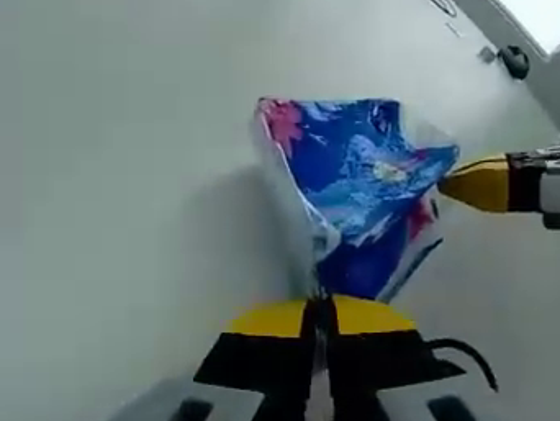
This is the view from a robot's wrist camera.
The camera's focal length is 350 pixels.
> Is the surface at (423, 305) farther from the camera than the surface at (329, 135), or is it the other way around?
The surface at (423, 305)
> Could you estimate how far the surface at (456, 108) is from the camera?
About 389 millimetres
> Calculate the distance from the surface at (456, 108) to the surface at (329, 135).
About 328 millimetres
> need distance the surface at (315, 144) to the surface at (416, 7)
About 686 millimetres
